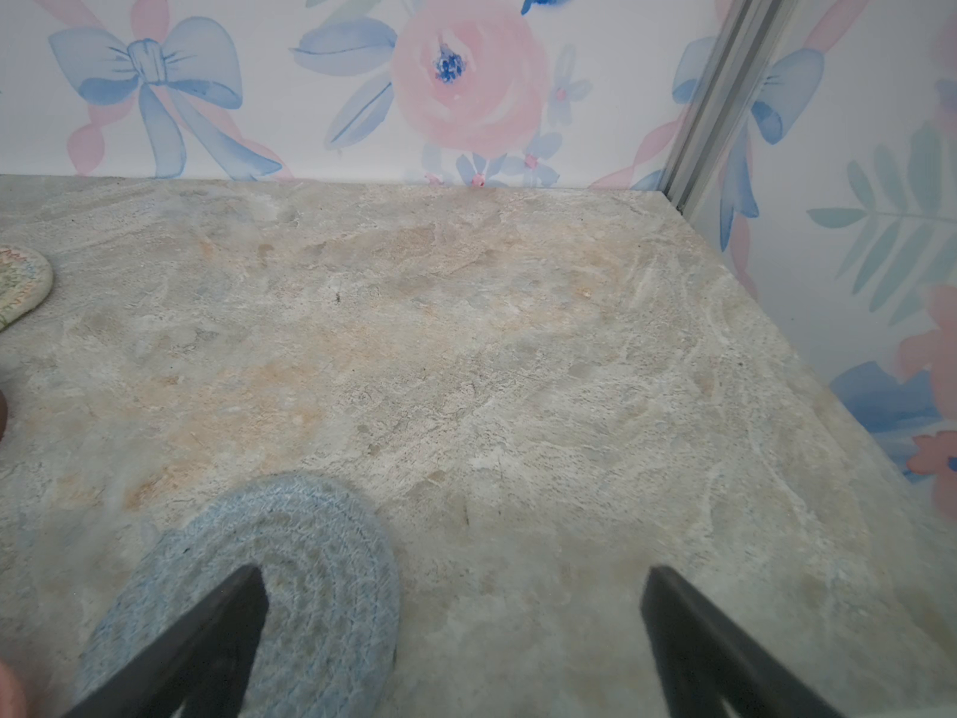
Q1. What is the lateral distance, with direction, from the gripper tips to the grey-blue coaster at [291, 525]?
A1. 7.4 cm left.

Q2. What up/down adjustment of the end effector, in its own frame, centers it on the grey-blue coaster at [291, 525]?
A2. 5.0 cm down.

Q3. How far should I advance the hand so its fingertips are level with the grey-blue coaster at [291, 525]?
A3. 6.3 cm.

